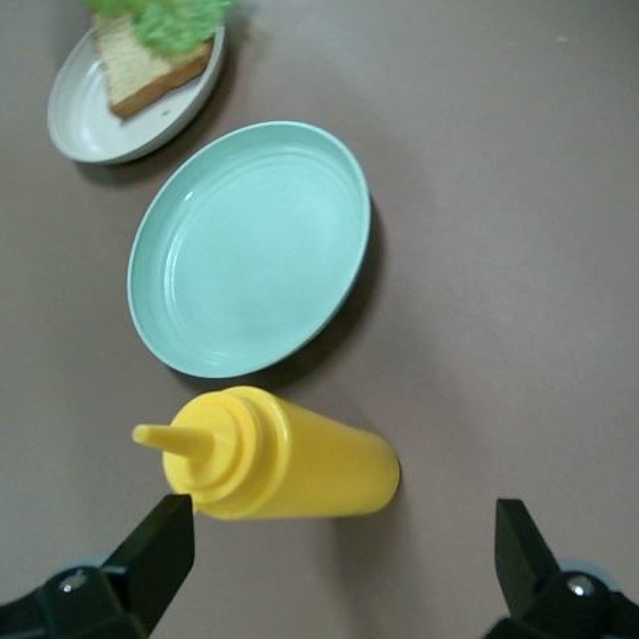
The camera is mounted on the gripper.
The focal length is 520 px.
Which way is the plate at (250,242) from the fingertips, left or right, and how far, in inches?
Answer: It's 3.4 in to the left.
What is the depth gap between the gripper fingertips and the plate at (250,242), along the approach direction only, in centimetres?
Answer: Around 23.5 cm forward.
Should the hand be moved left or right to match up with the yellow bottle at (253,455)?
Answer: Pretty sure it's left.
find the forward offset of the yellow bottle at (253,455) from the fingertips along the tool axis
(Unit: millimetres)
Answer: Around 9 mm forward.
